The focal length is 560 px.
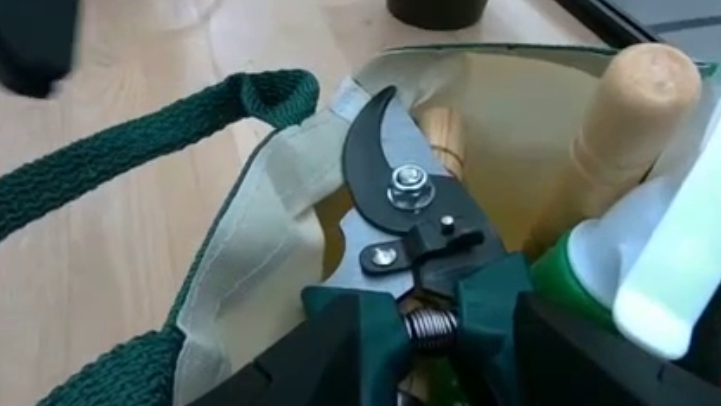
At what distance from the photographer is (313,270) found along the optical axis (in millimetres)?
126

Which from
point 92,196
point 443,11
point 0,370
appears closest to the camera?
point 0,370

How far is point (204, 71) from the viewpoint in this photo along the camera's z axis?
0.381 metres

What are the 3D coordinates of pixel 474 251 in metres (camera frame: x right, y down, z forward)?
(0.024, 0.010, 0.116)

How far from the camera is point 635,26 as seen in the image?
0.415 metres

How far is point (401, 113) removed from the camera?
0.460ft

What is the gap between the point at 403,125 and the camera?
0.137m

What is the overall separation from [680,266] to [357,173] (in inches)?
2.67

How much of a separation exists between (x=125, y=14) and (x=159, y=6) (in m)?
0.026

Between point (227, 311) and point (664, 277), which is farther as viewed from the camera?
point (227, 311)

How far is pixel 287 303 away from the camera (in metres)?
0.124

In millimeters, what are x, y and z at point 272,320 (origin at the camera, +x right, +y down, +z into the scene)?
(-19, 26, 122)

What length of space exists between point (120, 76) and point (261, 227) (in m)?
0.296

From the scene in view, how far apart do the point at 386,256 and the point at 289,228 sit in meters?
0.024

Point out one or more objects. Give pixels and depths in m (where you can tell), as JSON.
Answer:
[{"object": "shears", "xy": [408, 234], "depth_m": 0.117}, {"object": "spray bottle", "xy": [714, 164]}, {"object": "wooden handle", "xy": [628, 102]}]

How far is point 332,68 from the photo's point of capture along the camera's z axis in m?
0.390

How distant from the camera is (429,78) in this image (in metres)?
0.151

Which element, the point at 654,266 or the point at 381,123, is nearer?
the point at 654,266
